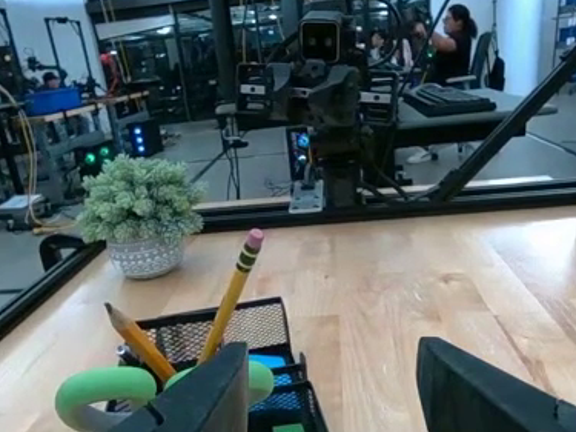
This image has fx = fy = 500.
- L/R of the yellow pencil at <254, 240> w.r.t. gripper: left
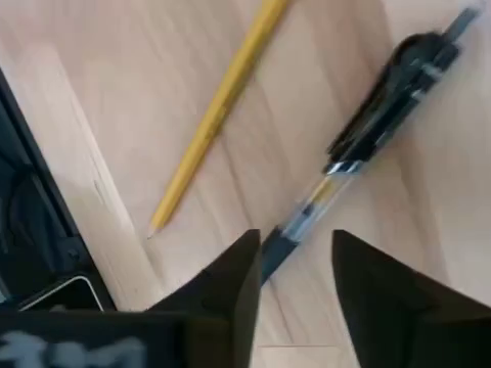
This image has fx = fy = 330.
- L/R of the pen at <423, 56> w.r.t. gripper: right
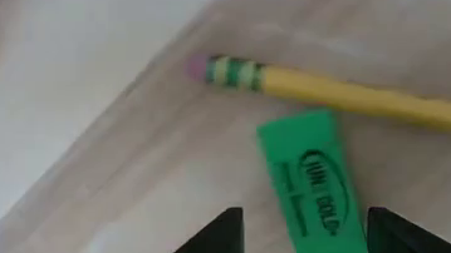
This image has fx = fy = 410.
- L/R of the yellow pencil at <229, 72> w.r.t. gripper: left
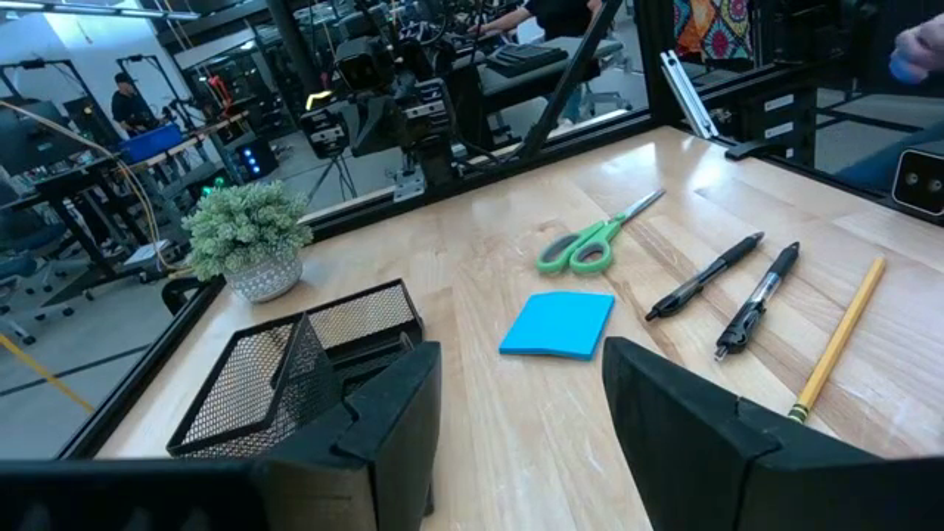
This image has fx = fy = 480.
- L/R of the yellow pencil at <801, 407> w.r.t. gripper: right
